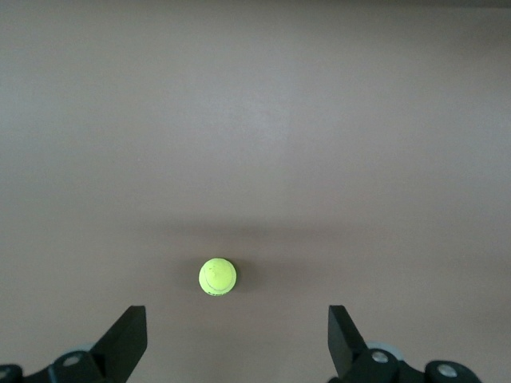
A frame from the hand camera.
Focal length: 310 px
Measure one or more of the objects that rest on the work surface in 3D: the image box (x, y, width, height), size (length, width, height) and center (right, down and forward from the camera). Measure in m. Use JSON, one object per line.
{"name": "yellow tennis ball", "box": [199, 259, 37, 37], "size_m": [0.059, 0.058, 0.056], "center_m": [-0.066, 0.148, 0.556]}

